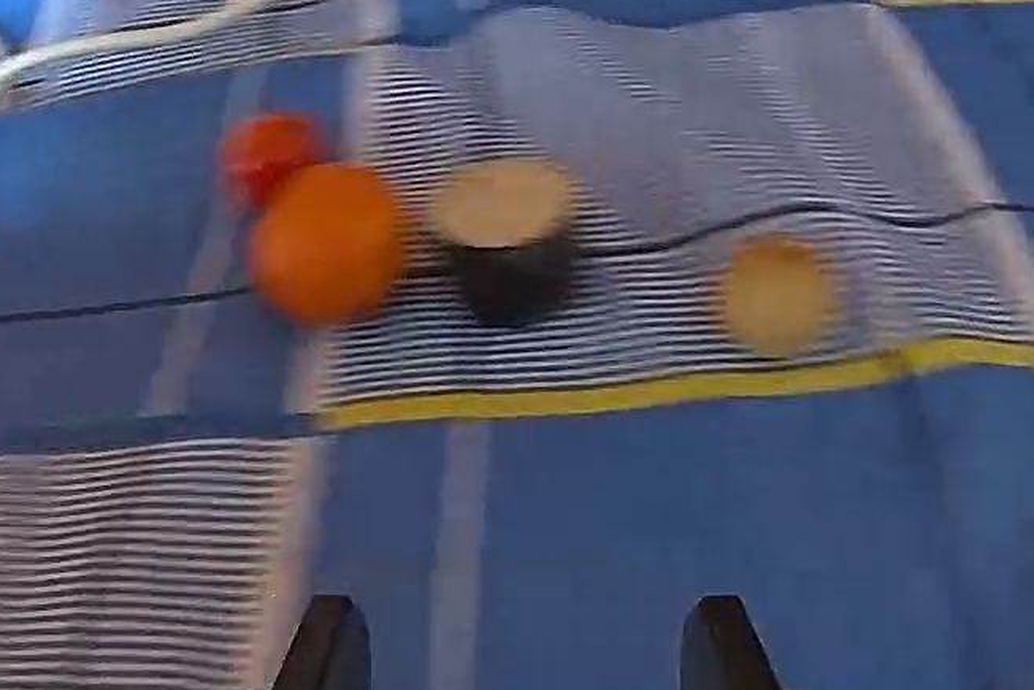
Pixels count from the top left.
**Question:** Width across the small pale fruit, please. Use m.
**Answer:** around 0.025 m

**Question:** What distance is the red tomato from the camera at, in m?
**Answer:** around 0.257 m

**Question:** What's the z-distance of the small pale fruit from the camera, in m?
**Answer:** around 0.198 m

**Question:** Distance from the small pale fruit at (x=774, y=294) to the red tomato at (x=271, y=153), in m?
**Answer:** around 0.141 m

